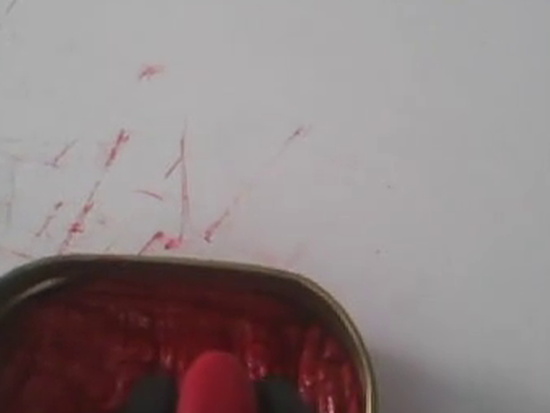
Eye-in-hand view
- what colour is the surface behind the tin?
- it's a pale greyish white.
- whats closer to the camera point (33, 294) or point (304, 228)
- Point (33, 294).
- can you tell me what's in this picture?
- an open metal tin full of something red and glossy sits on a pale surface with red streaks on it, and a red rounded tip with dark blurry shapes beside it pokes in at the bottom.
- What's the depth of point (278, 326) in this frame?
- Around 15.7 cm.
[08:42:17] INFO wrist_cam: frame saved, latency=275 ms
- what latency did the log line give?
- it gave a latency of 275 ms.
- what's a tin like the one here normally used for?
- a tin like that is normally used for holding and storing food or other stuff.
